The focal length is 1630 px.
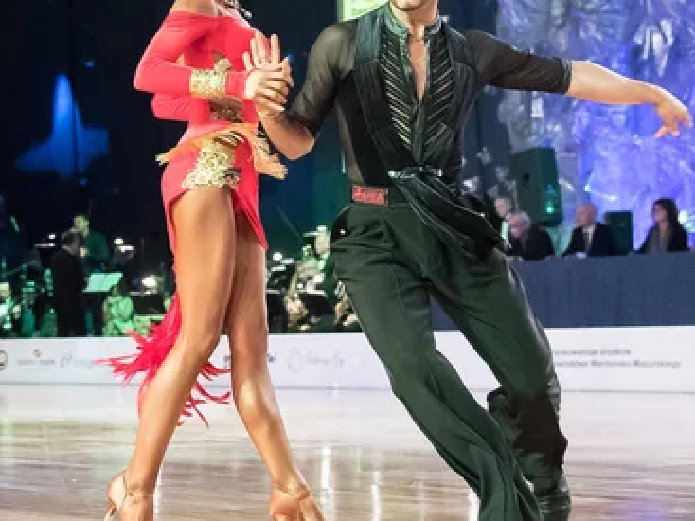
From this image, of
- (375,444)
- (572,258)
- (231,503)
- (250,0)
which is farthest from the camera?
(250,0)

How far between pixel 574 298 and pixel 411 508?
883 centimetres

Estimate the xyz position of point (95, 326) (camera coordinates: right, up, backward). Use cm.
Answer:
(-304, -80, -1956)

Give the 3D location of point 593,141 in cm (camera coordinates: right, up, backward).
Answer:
(281, 137, -1869)

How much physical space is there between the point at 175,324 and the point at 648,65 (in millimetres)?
14122

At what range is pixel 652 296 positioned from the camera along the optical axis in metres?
13.5

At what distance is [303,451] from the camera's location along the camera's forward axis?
309 inches

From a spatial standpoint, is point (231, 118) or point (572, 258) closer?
point (231, 118)

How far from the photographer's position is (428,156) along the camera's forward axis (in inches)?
171

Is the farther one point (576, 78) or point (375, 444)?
point (375, 444)

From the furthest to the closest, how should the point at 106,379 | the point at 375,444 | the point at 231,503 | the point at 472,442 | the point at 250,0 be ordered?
1. the point at 250,0
2. the point at 106,379
3. the point at 375,444
4. the point at 231,503
5. the point at 472,442

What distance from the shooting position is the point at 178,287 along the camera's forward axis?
15.0 feet

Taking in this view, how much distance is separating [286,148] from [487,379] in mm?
10014

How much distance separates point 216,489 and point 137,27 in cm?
1719

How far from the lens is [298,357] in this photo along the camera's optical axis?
15.7m

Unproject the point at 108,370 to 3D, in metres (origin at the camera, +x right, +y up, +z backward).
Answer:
(-2.55, -1.17, -17.31)

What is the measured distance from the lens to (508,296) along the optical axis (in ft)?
14.3

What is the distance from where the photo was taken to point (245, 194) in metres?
4.64

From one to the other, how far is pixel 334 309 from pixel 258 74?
481 inches

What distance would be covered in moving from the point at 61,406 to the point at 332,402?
222 cm

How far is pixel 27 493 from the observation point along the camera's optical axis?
6104 millimetres

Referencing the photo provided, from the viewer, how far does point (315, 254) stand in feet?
56.5

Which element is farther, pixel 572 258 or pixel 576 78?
pixel 572 258
